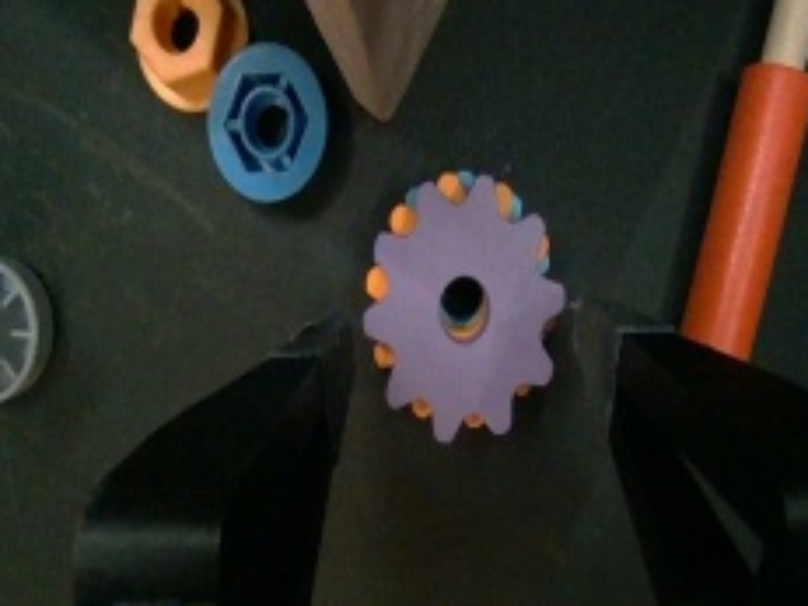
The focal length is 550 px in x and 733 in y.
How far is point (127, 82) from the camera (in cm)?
16.7
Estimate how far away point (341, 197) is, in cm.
17.0
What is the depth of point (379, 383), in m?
0.173
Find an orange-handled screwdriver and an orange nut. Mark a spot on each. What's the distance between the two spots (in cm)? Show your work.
Orange-handled screwdriver: pixel (774, 103), depth: about 15.5 cm
Orange nut: pixel (190, 19), depth: about 16.5 cm
Offset in the image plane: about 17.2 cm
Depth offset = 16.5 - 15.5 = 1.0 cm
Straight-line distance = sqrt(offset in the image plane^2 + depth offset^2) = sqrt(17.2^2 + 1.0^2) = 17.2 cm
